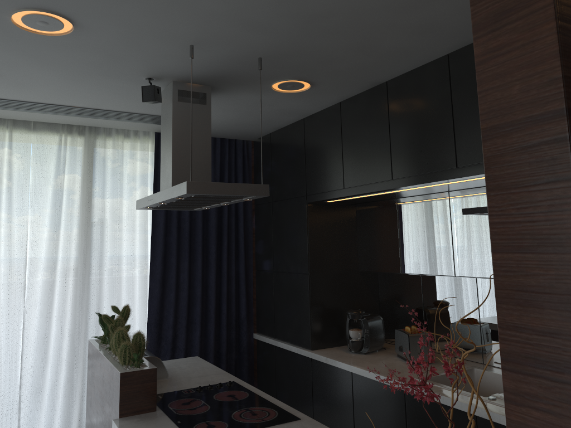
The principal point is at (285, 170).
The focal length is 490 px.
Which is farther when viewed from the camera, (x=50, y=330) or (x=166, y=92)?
(x=50, y=330)

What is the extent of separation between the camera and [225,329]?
4352mm

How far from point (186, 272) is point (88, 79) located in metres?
1.99

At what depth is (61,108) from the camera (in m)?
3.50

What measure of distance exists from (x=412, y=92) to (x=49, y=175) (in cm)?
288

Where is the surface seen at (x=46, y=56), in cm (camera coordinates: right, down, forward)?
(-124, -59, 256)

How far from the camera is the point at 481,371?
3.00 metres

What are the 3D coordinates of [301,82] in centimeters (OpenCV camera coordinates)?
(10, -55, 309)

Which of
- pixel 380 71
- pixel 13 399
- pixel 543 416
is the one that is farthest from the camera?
pixel 13 399

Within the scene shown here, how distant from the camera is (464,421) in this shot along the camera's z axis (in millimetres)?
2446

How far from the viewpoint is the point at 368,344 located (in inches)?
138

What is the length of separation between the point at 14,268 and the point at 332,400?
2.54 meters

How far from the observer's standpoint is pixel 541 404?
0.53m

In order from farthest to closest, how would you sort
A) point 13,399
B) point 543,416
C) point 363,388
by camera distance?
point 13,399 > point 363,388 > point 543,416

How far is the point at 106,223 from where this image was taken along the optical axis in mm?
4128

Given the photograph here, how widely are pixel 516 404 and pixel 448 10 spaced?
1939mm

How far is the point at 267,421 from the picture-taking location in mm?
2224

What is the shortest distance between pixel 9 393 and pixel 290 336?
211cm

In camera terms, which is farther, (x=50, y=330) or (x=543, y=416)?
(x=50, y=330)

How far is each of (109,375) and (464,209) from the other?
2.27 meters

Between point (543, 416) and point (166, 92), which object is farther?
point (166, 92)

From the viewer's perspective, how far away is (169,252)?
4.27m

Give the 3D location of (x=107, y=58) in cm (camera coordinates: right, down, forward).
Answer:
(-95, -59, 262)
